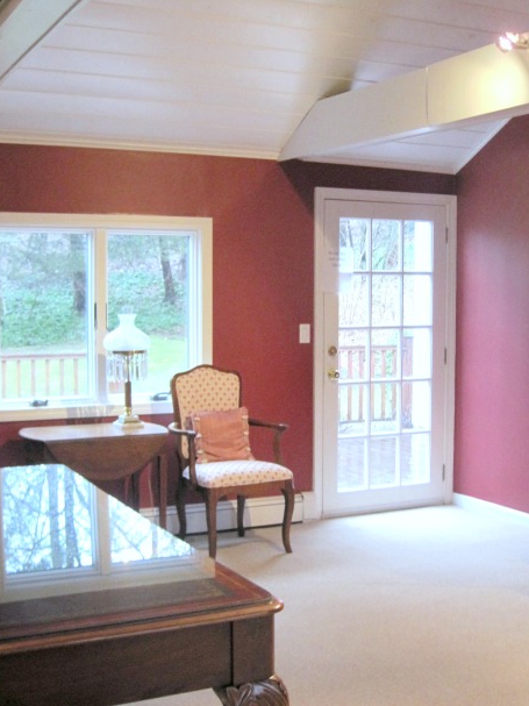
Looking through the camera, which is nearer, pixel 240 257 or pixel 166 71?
pixel 166 71

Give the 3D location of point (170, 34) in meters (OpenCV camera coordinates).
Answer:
(-0.41, -1.38, 3.97)

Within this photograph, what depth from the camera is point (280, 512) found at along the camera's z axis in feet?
17.5

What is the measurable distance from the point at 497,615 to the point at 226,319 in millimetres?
2248

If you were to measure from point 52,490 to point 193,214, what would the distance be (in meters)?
2.82

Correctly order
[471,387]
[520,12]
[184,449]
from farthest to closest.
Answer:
1. [471,387]
2. [184,449]
3. [520,12]

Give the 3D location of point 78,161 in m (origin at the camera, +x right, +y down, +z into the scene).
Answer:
(-0.97, -1.00, 4.79)

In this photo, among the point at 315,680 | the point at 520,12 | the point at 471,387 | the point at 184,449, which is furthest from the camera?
the point at 471,387

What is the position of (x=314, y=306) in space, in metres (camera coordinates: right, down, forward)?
(0.30, -0.28, 5.43)

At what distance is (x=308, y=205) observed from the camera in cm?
537

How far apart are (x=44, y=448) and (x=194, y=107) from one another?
73.1 inches

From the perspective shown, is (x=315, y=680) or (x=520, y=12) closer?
(x=315, y=680)

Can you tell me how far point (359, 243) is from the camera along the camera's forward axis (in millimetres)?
5550

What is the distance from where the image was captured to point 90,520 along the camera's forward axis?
2132mm

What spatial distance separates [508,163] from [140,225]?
7.13ft

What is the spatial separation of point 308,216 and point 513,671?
296 cm

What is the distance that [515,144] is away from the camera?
5262 millimetres

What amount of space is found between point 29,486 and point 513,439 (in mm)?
3493

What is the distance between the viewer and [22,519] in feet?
7.09

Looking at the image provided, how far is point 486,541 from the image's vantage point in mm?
4908

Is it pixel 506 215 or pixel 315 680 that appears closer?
pixel 315 680

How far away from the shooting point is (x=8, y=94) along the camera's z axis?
427 centimetres

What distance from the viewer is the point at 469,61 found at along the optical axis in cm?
372
